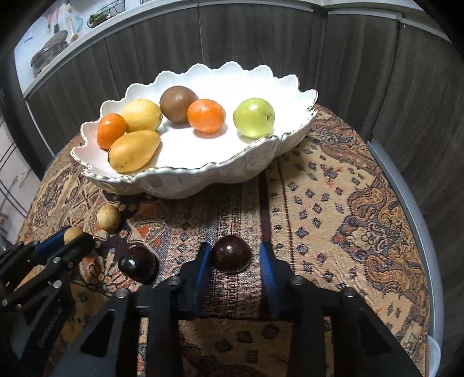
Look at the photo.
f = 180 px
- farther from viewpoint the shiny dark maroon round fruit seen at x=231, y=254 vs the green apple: the green apple
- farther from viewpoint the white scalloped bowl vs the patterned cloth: the white scalloped bowl
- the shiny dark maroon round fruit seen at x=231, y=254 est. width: 26 mm
